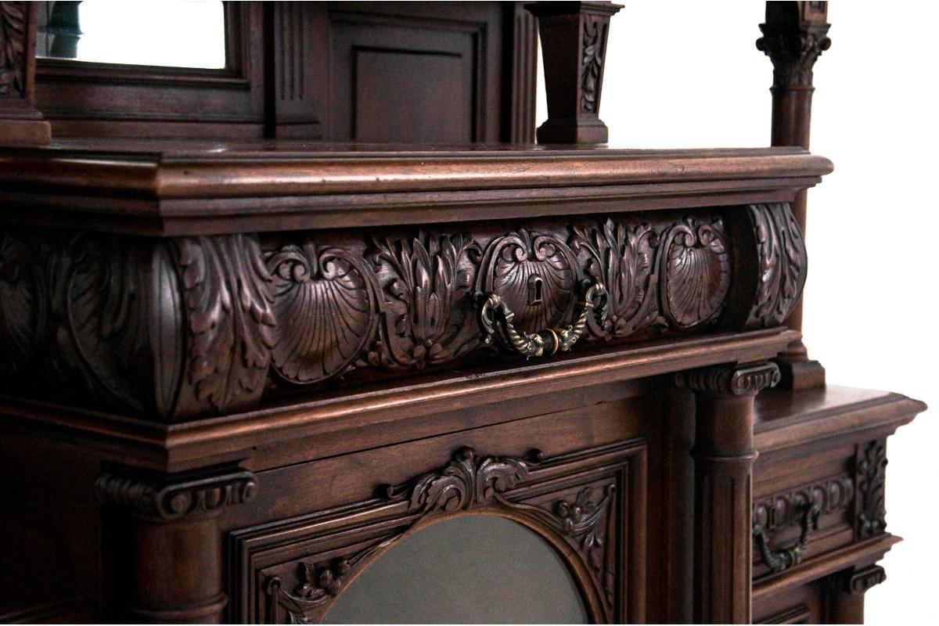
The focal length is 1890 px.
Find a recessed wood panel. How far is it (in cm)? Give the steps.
Position in the image: (408, 89)
Edges: (355, 92), (471, 99)
Span in the image = √((471 - 355)² + (99 - 92)²) = 116 px
Physical span ≈ 11.7 cm
Distance from the camera = focal length × physical span / span in the image = 1890 × 11.7 / 116 = 190.6 cm
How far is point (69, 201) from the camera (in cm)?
111.9
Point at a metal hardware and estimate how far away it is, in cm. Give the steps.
Position in the image: (545, 337)
Edges: (482, 330), (606, 314)
Span in the image = √((606 - 482)² + (330 - 314)²) = 125 px
Physical span ≈ 8.8 cm
Distance from the camera = focal length × physical span / span in the image = 1890 × 8.8 / 125 = 133.1 cm
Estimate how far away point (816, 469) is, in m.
1.822
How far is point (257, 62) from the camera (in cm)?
173.1
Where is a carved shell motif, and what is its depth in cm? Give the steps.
Position in the image: (318, 311)
Edges: (318, 380), (320, 247)
Span in the image = √((320 - 318)² + (380 - 247)²) = 133 px
Physical span ≈ 8.5 cm
Distance from the camera = focal length × physical span / span in the image = 1890 × 8.5 / 133 = 120.8 cm
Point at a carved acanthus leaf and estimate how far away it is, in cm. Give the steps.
Position in the image: (226, 317)
Edges: (221, 236), (232, 408)
Span in the image = √((232 - 221)² + (408 - 236)²) = 172 px
Physical span ≈ 10.3 cm
Distance from the camera = focal length × physical span / span in the image = 1890 × 10.3 / 172 = 113.2 cm
